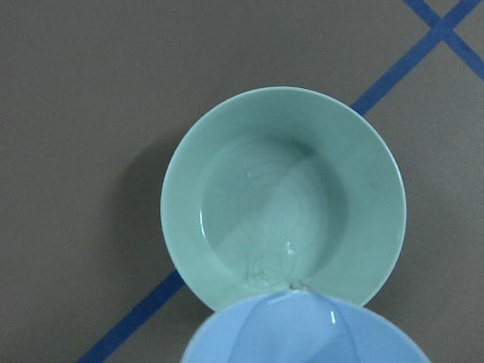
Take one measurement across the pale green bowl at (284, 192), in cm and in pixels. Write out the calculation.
Real span ≈ 12.1 cm
Opposite edges: (161, 201), (404, 192)
Apparent span = sqrt((404 - 161)^2 + (201 - 192)^2) = 243 px
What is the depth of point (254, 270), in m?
0.24
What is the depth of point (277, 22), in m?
0.28
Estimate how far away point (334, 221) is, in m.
0.25
